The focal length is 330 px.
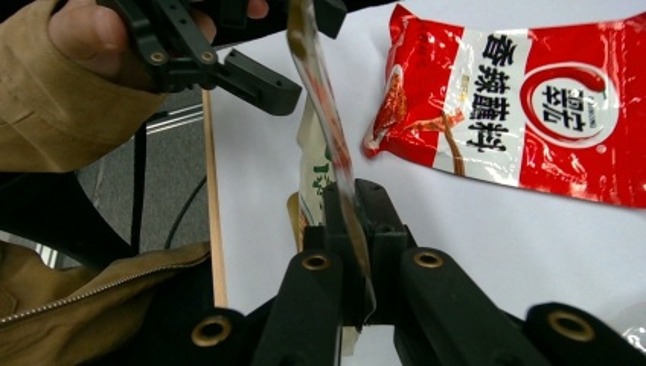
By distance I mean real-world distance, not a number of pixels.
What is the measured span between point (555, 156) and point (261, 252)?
21.5cm

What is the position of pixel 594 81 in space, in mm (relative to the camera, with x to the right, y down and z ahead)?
(206, -77, 249)

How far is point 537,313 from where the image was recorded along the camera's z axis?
0.056 m

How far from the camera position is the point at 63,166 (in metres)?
0.259

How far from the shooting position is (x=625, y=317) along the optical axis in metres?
0.181

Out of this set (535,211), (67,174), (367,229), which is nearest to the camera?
(367,229)

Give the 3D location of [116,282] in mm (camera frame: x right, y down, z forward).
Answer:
(-159, 77, 254)

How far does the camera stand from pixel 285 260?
0.230 meters

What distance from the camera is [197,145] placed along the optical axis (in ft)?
3.819

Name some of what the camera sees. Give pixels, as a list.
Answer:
- packet (320,98)

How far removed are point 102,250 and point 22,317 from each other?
8.81 inches

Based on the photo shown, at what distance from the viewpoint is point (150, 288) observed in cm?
30.9

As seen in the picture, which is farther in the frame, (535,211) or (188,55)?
(535,211)

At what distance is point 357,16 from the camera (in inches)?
13.53

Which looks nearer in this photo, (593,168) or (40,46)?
(40,46)

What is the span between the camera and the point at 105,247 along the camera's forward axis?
1.348 ft

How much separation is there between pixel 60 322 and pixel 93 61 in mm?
173

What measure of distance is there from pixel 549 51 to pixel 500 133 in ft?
0.323
